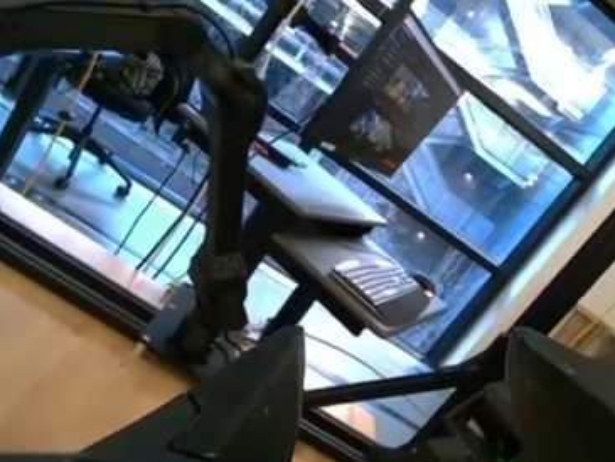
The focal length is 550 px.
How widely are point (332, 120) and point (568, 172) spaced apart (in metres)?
2.611

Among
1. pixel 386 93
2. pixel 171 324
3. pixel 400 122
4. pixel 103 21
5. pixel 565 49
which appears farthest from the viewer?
pixel 565 49

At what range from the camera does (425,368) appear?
3.711m

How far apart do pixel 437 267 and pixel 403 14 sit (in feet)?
8.638

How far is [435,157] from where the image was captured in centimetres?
349.0

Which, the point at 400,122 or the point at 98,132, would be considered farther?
the point at 98,132

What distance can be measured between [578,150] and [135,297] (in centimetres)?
332.1

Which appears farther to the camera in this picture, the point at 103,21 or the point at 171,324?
the point at 171,324

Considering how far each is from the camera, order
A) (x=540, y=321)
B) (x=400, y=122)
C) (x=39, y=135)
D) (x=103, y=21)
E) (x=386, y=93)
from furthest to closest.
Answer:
(x=39, y=135) > (x=400, y=122) > (x=386, y=93) > (x=540, y=321) > (x=103, y=21)

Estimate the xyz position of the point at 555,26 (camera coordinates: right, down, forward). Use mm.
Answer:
(1499, -1239, 3223)

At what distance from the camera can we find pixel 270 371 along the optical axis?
0.269 ft

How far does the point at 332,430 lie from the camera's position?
32.46 inches

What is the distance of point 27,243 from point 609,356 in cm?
345.8

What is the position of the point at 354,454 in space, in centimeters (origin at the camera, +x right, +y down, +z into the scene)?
(7.2, 33.7, 80.6)

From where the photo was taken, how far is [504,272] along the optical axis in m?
3.621

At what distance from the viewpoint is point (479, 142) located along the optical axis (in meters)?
3.443

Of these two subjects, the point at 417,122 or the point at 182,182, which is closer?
the point at 417,122

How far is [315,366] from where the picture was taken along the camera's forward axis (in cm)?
275.7

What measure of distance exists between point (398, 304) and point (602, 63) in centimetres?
275.9

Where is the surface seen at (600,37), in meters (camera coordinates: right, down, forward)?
(1.782, -1.174, 3.209)

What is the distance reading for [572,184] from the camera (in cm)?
344.9

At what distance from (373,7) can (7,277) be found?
114.36 inches

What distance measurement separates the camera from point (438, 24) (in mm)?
3280
